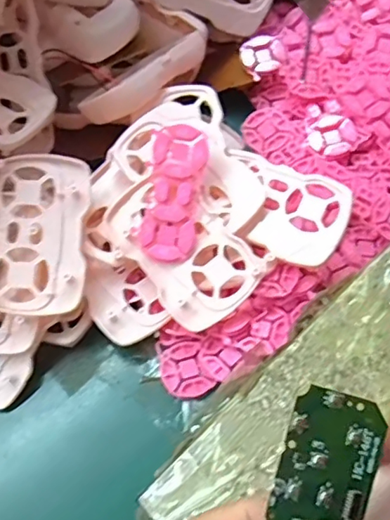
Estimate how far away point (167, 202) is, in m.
0.293
